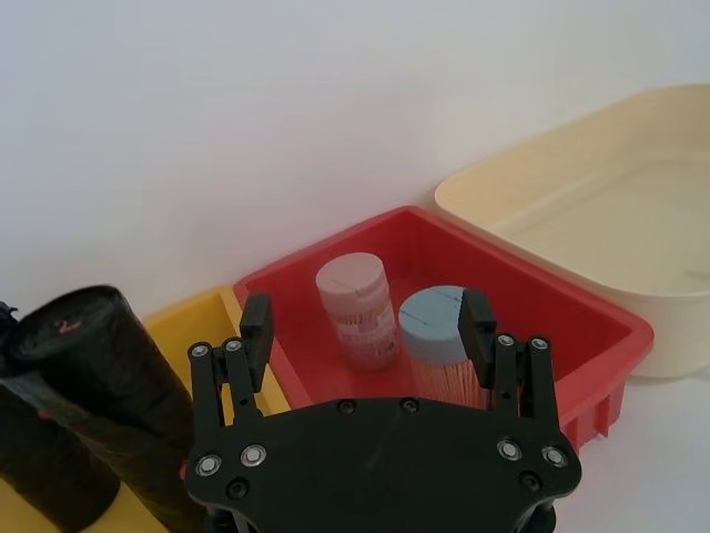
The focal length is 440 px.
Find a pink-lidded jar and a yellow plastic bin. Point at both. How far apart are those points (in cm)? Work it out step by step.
Pink-lidded jar: pixel (353, 301), depth ≈ 29.8 cm
Yellow plastic bin: pixel (202, 317), depth ≈ 35.6 cm
Difference across the image ≈ 12.4 cm
Depth difference = 35.6 − 29.8 = 5.8 cm
Total distance = √(difference across the image² + depth difference²) = √(12.4² + 5.8²) = 13.7 cm
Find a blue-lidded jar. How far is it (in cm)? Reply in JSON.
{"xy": [435, 322], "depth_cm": 24.7}
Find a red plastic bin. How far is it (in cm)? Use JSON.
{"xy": [605, 334], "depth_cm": 24.7}
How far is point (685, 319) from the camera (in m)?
0.247
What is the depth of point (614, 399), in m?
0.240
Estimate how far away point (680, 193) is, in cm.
44.8
